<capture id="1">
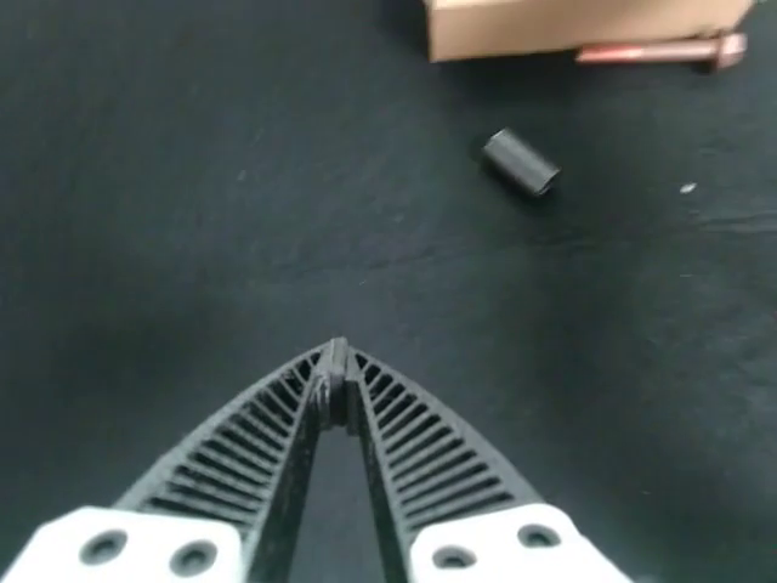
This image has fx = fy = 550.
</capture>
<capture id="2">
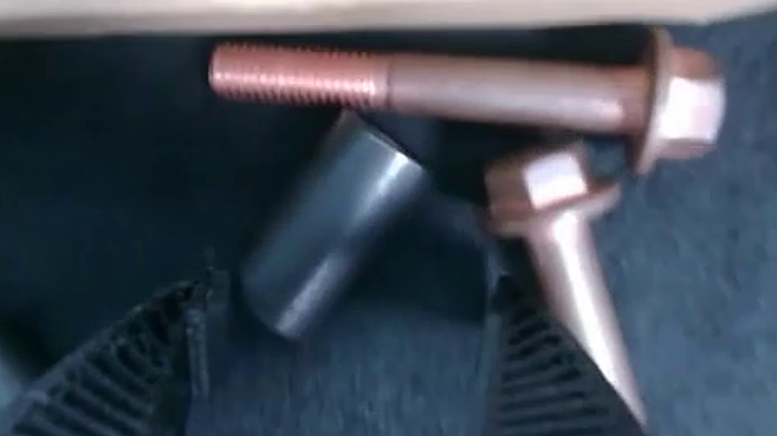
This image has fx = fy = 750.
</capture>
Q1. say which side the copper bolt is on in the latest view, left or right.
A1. right

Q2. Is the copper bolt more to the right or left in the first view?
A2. right

